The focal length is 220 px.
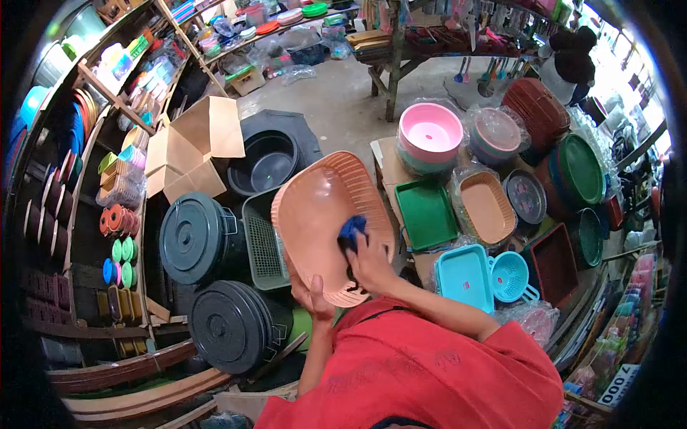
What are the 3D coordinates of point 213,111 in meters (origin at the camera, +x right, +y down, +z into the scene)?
(-1.009, -0.766, 1.401)

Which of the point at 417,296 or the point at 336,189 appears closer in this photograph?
the point at 417,296

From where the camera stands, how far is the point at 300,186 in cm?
43.9

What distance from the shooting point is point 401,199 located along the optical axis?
1061mm

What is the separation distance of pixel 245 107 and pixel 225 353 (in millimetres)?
2532

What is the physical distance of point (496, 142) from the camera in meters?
0.837

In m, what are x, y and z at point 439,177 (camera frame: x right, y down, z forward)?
(0.485, -0.153, 1.014)

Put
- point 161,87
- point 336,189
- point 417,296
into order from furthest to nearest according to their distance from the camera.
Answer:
point 161,87
point 336,189
point 417,296

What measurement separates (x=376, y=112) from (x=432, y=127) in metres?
1.108

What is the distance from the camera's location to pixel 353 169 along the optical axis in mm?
478

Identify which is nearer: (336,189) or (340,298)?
(340,298)

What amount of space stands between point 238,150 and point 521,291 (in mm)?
1877

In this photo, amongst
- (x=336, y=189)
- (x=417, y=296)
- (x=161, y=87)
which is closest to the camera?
(x=417, y=296)

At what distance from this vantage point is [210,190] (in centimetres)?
131.7

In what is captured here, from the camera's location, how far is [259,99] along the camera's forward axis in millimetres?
2308

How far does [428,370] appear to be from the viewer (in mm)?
217

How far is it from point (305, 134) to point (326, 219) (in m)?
1.610

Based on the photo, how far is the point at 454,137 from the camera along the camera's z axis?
3.089ft

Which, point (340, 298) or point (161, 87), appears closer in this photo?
point (340, 298)

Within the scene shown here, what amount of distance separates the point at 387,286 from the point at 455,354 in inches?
8.67

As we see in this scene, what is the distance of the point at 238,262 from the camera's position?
118.4cm

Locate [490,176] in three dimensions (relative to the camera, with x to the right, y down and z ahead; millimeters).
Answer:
(704, -152, 873)

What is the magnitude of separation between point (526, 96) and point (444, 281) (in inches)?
47.98
